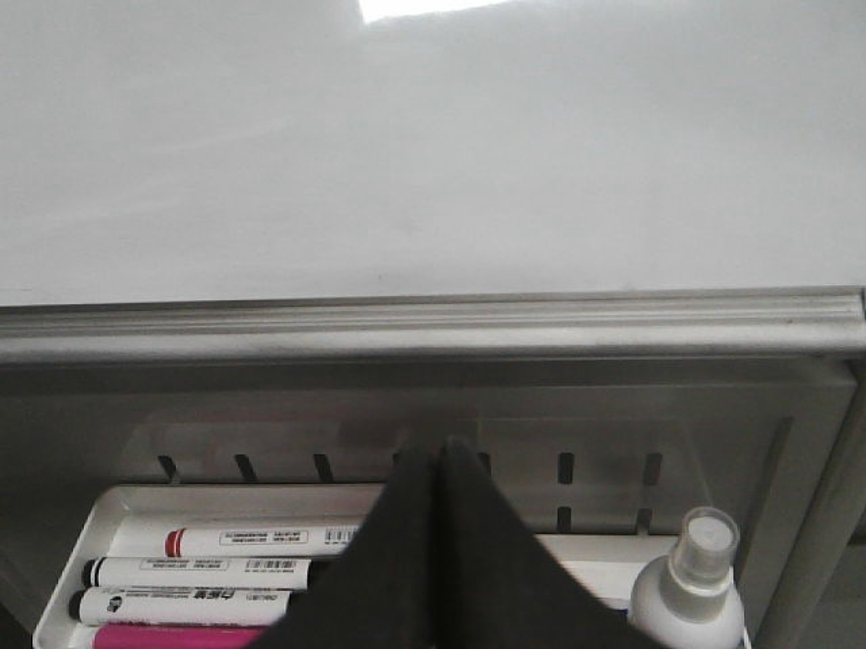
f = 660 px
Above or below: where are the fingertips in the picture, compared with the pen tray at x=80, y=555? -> above
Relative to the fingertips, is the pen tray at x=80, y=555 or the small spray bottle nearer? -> small spray bottle
